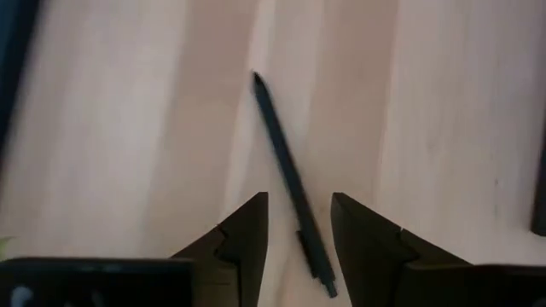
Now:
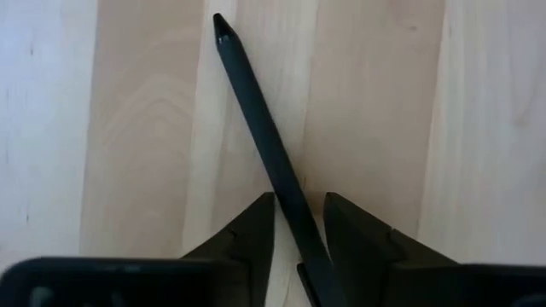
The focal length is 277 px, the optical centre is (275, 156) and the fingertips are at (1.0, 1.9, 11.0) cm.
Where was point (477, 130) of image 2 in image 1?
[406, 152]
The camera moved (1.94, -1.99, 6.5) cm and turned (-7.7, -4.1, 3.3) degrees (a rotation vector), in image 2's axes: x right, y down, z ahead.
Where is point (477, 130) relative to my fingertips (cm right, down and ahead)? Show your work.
Match in image 1: (406, 152)
Lens distortion: small
With the camera's turn undone = (406, 152) rotated by (7.7, 4.1, -3.3) degrees = (432, 105)
Disparity in x = 432 − 477 = -45 px
Pixels from centre = 432 − 275 = 157 px
Depth = (focal length × move right − pixels from centre × move ahead) / disparity = (277 × 1.94 − 157 × 6.5) / (-45) = (537.38 − 1020.5) / (-45) = -483.12 / (-45) = 10.7 cm
Right of the camera = (x − centre x) × depth / focal length = (477 − 275) × 10.7 / 277 = 7.8 cm
Down from the camera = (y − centre y) × depth / focal length = (130 − 156) × 10.7 / 277 = -1.0 cm
From the fingertips = (right, down, depth) − fingertips = (7.8, -1.0, 10.7) − (1.0, 1.9, 11.0) = (6.8, -2.9, -0.3) cm
If I closed now, would that point be between the fingertips? no
